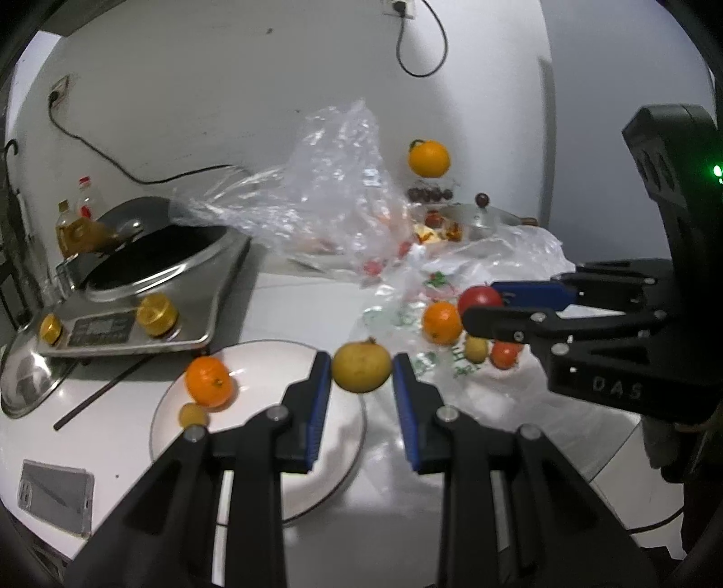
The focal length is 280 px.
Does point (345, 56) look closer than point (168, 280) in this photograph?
No

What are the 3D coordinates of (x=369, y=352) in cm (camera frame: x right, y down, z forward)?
(0.4, 2.6, 11.6)

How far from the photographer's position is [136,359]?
0.857 ft

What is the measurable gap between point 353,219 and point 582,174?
0.597m

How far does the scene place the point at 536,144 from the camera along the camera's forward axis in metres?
0.720

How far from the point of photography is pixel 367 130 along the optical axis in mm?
377

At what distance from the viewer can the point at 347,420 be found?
18.8cm

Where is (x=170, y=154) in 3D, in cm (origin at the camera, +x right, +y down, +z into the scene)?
(-45.4, -32.9, 48.8)

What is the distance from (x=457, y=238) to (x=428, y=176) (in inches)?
7.54

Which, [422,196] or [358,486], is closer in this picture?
[358,486]

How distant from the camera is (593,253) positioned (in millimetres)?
507

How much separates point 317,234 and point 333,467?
12.86 inches

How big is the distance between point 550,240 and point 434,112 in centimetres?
51.2

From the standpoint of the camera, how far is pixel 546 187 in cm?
81.4

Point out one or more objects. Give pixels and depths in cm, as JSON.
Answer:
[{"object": "yellow pear", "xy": [362, 373], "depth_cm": 11.1}, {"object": "white plate", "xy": [253, 376], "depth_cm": 24.1}]

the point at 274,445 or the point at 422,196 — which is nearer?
the point at 274,445

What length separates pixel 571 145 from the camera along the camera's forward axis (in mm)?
468

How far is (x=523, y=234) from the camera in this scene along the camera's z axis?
33.8 cm
